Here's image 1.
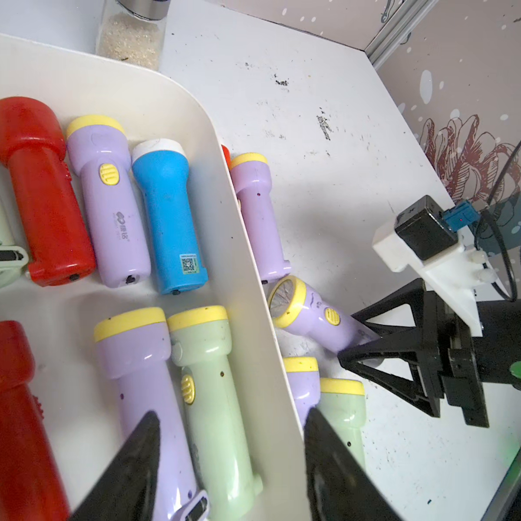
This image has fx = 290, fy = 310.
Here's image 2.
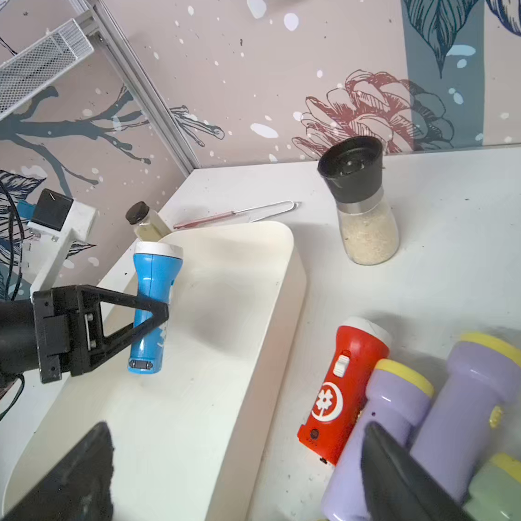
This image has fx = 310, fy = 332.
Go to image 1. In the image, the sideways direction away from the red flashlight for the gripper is right.
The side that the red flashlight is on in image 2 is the right.
